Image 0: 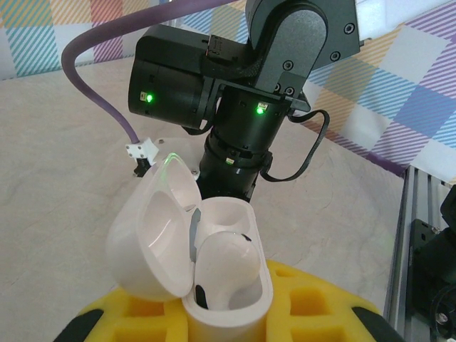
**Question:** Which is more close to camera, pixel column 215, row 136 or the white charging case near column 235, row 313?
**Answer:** white charging case near column 235, row 313

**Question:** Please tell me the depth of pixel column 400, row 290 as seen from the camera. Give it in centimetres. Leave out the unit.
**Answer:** 36.7

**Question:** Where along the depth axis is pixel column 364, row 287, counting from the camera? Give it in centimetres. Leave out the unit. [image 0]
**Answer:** 35.8

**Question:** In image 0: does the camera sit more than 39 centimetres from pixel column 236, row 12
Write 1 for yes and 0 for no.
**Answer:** 1

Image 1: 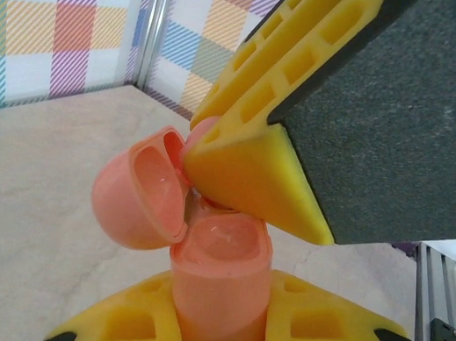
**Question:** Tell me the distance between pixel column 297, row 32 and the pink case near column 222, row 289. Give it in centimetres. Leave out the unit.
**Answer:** 6.8

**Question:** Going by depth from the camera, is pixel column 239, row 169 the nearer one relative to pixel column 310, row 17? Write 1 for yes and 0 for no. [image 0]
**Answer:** 0

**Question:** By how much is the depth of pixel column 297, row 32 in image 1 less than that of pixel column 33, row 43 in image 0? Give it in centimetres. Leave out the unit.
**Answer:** 44.3

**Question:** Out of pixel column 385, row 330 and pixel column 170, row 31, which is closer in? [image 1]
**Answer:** pixel column 385, row 330

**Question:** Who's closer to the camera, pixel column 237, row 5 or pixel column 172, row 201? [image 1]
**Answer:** pixel column 172, row 201

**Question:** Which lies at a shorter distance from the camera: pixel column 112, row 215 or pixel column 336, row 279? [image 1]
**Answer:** pixel column 112, row 215

